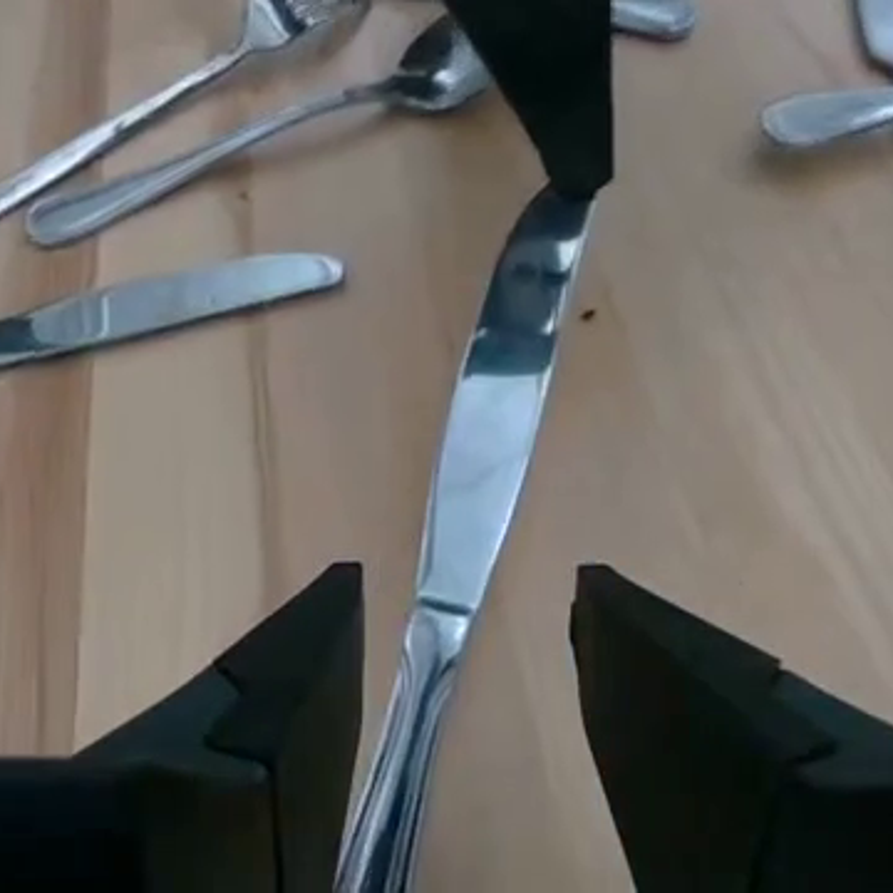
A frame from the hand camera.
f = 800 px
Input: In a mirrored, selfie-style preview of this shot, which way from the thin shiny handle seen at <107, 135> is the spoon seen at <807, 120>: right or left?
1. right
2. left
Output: 2.
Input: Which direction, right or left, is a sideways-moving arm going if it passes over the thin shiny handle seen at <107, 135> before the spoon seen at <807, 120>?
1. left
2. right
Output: 2.
